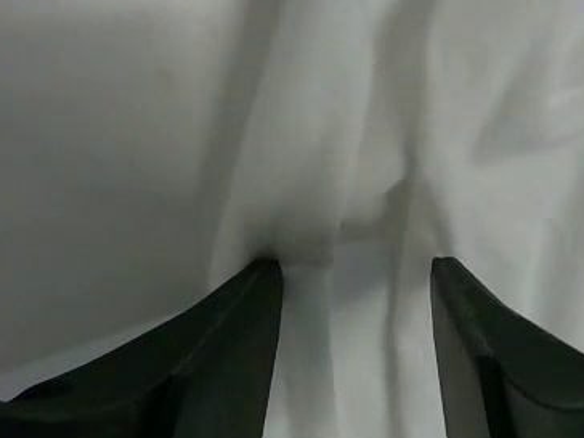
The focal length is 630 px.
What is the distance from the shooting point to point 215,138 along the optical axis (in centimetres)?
13.6

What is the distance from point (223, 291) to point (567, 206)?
0.358 feet

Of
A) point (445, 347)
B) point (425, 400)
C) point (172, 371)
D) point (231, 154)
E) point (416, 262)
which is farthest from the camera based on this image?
point (425, 400)

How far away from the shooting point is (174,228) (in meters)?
0.142

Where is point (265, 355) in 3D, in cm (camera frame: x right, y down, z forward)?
(-0.5, 2.9, 13.8)

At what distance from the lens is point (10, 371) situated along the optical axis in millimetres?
143

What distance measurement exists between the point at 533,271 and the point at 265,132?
3.75 inches

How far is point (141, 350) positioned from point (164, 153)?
52 mm

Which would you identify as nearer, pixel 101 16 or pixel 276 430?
pixel 101 16

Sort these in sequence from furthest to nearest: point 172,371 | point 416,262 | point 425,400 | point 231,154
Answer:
1. point 425,400
2. point 416,262
3. point 231,154
4. point 172,371

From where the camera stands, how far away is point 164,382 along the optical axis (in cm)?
8.0

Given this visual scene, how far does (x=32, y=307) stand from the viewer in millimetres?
139

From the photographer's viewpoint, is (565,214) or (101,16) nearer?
(101,16)

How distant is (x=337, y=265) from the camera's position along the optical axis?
159 mm

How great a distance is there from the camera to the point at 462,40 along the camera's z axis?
0.144 meters

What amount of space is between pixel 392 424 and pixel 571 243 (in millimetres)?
78

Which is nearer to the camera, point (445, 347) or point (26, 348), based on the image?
point (445, 347)

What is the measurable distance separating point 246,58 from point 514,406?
92mm

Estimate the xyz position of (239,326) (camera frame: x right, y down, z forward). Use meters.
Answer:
(-0.009, 0.019, 0.113)

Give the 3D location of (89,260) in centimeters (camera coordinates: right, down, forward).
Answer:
(-4.2, 0.9, 13.9)

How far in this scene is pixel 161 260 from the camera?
0.144 metres

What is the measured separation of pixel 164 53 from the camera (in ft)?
0.413

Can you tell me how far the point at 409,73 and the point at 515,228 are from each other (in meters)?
0.059
